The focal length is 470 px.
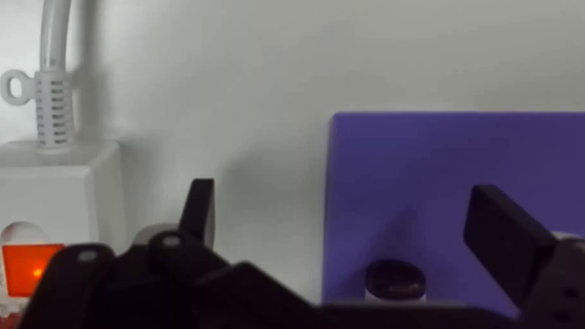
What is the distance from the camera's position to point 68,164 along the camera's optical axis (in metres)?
0.148

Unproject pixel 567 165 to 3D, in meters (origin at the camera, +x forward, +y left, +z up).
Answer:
(0.208, -0.115, 0.000)

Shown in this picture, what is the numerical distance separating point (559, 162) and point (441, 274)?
6.8cm

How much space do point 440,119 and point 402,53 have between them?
0.103 ft

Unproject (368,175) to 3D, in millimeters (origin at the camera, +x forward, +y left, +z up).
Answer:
(200, -31, -4)

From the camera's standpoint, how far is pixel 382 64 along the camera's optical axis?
18.9 centimetres

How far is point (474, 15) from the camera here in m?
0.188

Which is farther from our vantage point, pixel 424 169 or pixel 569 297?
pixel 424 169

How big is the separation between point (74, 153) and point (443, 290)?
165 mm

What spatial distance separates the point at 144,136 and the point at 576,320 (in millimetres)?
151

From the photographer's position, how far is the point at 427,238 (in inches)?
8.27

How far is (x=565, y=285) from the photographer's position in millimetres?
99

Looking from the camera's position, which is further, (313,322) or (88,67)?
(88,67)

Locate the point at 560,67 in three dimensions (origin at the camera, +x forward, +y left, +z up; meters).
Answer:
(0.197, -0.107, 0.039)

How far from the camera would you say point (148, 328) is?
11.5 cm

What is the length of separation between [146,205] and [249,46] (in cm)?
7.8

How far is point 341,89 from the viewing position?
18.9 cm

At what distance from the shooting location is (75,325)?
0.085 m

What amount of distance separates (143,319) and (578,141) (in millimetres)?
185

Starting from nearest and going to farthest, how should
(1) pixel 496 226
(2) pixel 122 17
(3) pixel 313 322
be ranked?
1. (3) pixel 313 322
2. (1) pixel 496 226
3. (2) pixel 122 17

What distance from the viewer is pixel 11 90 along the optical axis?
0.534 feet

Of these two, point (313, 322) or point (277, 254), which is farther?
point (277, 254)

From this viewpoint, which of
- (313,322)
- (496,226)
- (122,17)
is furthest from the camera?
(122,17)
